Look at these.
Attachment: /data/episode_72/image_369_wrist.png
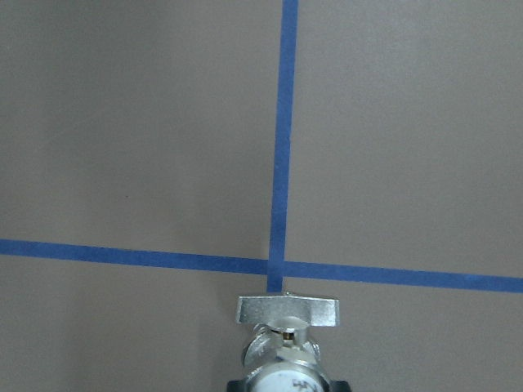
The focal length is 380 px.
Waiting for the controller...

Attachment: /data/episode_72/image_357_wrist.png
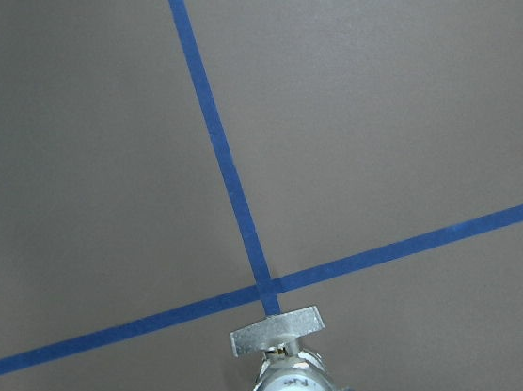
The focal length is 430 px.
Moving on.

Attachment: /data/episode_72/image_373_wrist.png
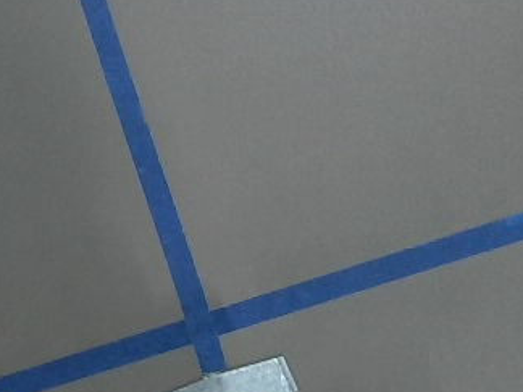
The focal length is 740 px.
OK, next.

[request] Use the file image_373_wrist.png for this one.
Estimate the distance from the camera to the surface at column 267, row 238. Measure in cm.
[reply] 29.0 centimetres
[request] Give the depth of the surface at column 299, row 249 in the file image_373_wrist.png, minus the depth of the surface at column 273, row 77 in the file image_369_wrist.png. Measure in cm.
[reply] 4.6 centimetres
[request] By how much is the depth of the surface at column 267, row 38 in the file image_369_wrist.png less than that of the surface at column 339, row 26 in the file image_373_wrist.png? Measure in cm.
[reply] 5.1 centimetres
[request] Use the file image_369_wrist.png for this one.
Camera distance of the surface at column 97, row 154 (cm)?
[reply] 24.6 centimetres
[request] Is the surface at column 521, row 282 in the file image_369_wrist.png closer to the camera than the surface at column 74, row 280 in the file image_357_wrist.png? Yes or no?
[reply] yes
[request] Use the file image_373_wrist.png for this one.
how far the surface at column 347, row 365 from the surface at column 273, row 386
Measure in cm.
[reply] 5.0 centimetres
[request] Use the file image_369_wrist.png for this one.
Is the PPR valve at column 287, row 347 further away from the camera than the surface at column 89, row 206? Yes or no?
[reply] no
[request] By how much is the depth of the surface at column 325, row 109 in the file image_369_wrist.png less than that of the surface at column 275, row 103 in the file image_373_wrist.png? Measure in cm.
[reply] 4.8 centimetres
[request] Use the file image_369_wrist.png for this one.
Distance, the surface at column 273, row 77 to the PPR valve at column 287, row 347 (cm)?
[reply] 16.2 centimetres
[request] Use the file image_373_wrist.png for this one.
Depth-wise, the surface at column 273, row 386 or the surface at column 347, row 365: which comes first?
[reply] the surface at column 273, row 386
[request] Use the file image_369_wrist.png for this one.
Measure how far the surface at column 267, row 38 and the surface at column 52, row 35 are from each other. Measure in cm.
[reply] 13.9 centimetres
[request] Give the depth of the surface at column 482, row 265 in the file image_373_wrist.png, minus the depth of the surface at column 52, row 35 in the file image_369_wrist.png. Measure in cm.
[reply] 4.7 centimetres
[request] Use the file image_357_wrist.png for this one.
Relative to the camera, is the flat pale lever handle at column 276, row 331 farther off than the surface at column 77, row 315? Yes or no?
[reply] no
